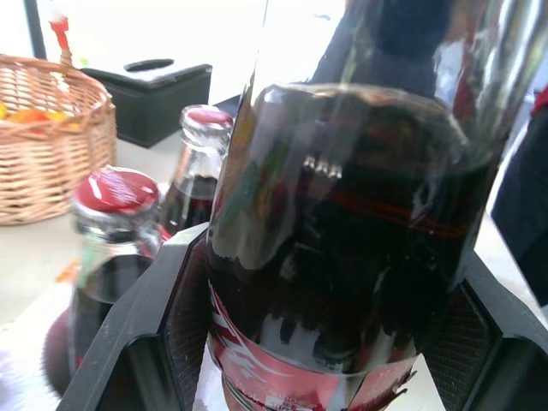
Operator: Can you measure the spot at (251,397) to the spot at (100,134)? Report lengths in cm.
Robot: Best guess: 36cm.
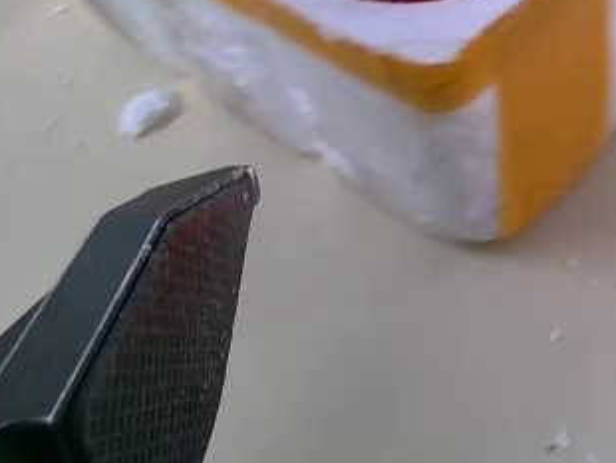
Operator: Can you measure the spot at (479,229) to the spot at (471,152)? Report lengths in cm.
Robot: Best guess: 4cm.
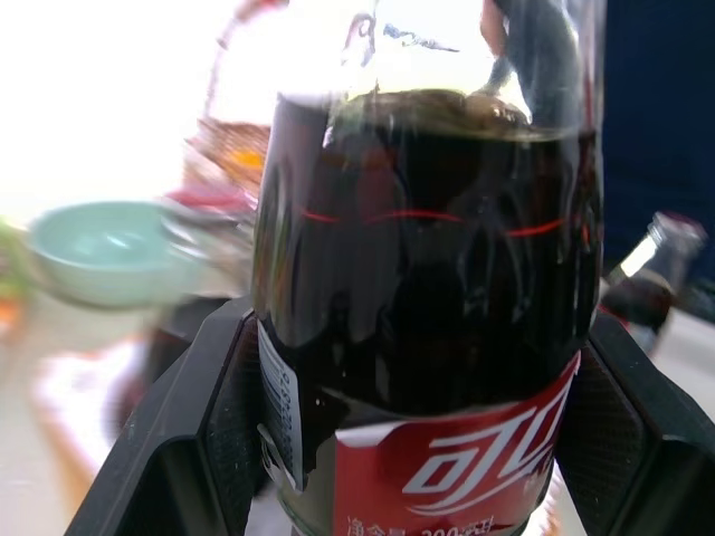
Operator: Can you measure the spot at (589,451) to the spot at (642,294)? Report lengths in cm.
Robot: Best guess: 28cm.
